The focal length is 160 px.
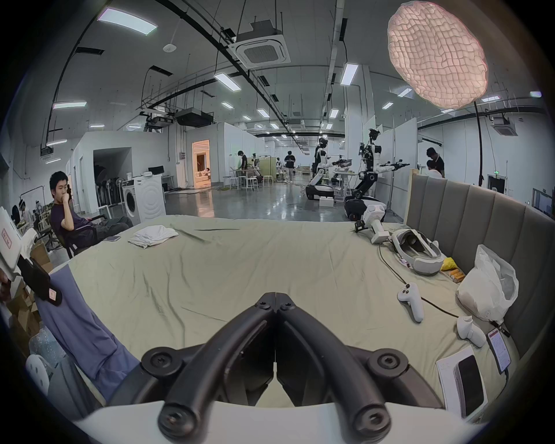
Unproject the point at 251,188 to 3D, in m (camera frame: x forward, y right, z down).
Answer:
(5.617, -0.901, -1.200)

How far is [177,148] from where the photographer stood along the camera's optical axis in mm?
5930

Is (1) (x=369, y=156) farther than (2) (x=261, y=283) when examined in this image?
Yes

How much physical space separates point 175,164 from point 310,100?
6.467 meters

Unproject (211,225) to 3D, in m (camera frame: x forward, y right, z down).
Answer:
(0.943, -0.401, 0.016)

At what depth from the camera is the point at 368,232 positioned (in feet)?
2.694

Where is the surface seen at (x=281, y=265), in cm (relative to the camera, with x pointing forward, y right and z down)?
(55.3, 1.2, 15.0)

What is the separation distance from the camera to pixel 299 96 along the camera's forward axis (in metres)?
5.603

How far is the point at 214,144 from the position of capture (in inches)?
246.32

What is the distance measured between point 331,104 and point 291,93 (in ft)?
5.633

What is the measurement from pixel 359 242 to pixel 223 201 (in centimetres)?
377.4

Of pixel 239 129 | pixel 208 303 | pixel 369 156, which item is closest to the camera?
pixel 208 303

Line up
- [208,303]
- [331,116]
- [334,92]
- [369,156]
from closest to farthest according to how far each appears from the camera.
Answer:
[208,303] < [369,156] < [334,92] < [331,116]

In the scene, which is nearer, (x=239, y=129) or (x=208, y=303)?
(x=208, y=303)

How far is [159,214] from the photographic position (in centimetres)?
233.5

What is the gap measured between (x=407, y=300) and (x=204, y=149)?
7947 mm

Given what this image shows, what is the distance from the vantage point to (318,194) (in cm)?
372.9

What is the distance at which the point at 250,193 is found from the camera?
4.826 m

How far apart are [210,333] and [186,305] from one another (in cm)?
11.8

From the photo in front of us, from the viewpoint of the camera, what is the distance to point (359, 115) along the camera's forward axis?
4489mm

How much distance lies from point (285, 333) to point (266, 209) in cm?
319.4

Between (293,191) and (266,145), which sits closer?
(293,191)

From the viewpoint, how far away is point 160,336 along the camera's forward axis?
0.247 metres
